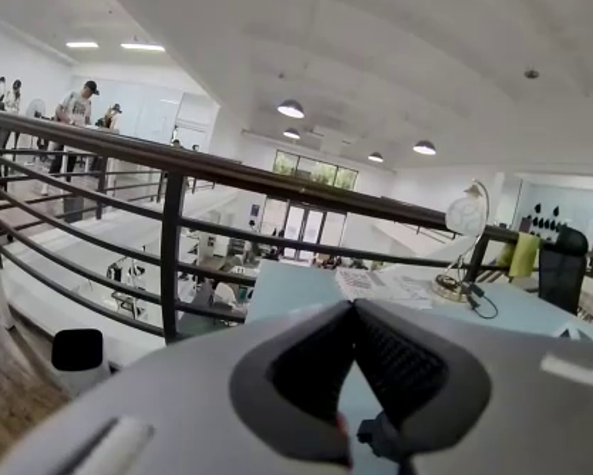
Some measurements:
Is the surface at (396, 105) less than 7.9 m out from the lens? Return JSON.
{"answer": true}
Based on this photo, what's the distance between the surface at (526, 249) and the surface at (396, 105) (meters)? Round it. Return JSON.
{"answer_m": 4.4}
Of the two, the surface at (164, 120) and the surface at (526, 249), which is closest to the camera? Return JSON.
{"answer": "surface at (526, 249)"}
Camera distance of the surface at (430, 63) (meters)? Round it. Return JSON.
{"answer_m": 2.3}
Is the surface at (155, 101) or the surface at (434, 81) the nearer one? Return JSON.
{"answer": "surface at (434, 81)"}
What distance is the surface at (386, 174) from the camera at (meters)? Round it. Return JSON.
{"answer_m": 6.3}
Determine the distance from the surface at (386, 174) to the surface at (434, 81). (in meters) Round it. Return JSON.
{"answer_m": 3.8}
